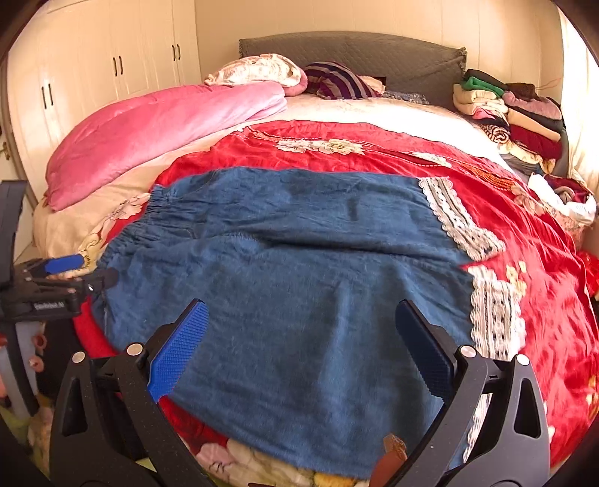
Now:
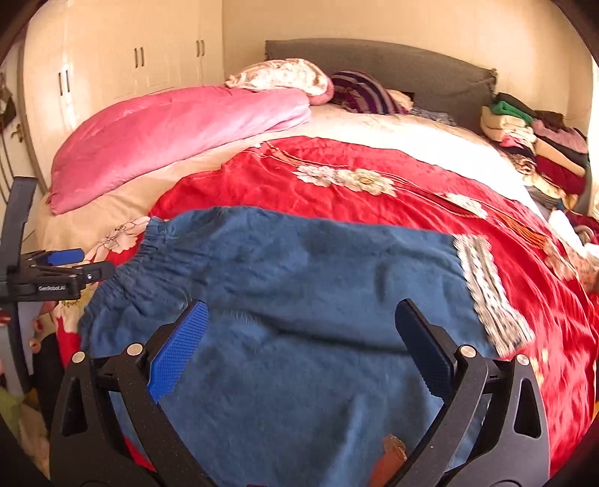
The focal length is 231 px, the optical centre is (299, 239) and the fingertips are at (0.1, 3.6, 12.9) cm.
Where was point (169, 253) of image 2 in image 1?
[174, 205]
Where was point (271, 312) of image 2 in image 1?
[263, 228]
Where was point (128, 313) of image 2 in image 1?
[140, 251]
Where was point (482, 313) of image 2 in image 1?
[450, 230]
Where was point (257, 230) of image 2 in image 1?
[247, 179]
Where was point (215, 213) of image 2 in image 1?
[210, 175]
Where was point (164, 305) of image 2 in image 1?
[172, 241]
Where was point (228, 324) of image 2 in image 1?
[228, 240]
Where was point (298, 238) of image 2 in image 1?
[281, 183]
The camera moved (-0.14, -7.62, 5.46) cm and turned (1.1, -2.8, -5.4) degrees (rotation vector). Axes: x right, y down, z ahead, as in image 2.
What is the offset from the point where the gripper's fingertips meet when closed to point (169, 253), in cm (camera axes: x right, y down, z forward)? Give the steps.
Same point in image 1: (174, 205)
Lens distortion: too large to triangulate
Estimated depth ≈ 24.9 cm
Right of the camera ≈ -15.8 cm
Down from the camera ≈ 1.7 cm
Offset = (right, down, depth) - fingertips = (-15.8, 1.7, 24.9) - (0.1, 3.6, 12.9) = (-15.9, -1.9, 12.0) cm
If I closed now, would that point be between the fingertips? no
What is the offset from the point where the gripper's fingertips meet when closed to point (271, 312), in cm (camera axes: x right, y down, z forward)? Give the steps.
Same point in image 1: (263, 228)
Lens distortion: small
Without the rotation = (263, 228) rotated by (-1.1, 2.8, 5.4) degrees = (275, 230)
Shift in y = 230 - 312 = -82 px
Pixels from centre = 230 - 239 = -9 px
Depth = (focal length * move down - pixels from centre * move ahead) / shift = (231 * (-7.62) - (-9) * 5.46) / (-82) = (-1760.22 - (-49.14)) / (-82) = -1711.08 / (-82) = 20.9 cm
Right of the camera ≈ -2.6 cm
Down from the camera ≈ 6.9 cm
Offset = (right, down, depth) - fingertips = (-2.6, 6.9, 20.9) - (0.1, 3.6, 12.9) = (-2.7, 3.3, 8.0) cm
If I closed now, would that point be between the fingertips? no
